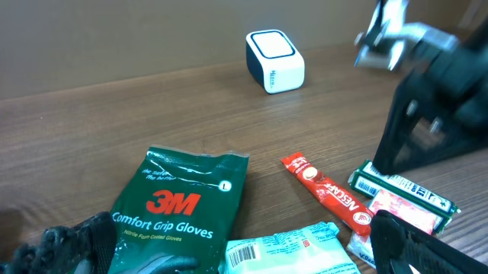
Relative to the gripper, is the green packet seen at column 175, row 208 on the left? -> Yes
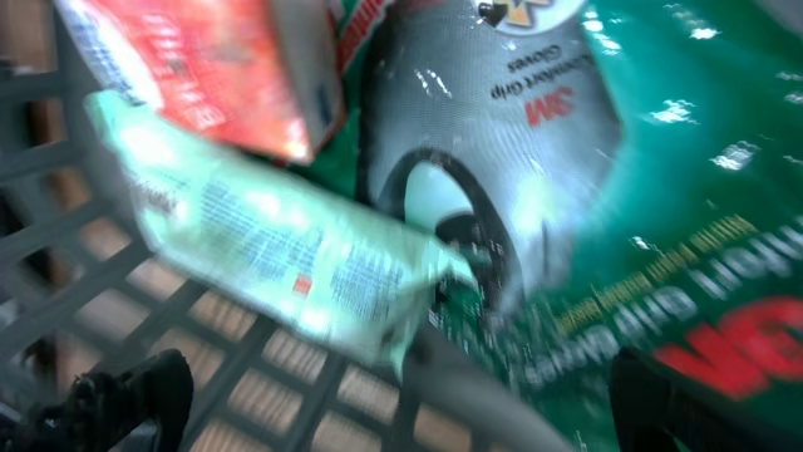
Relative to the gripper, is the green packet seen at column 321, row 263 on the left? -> Yes
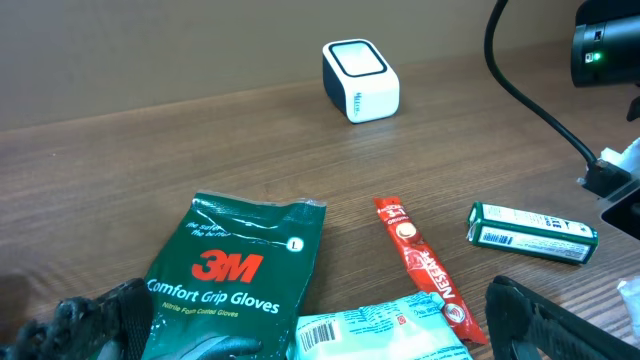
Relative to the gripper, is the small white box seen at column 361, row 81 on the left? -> No
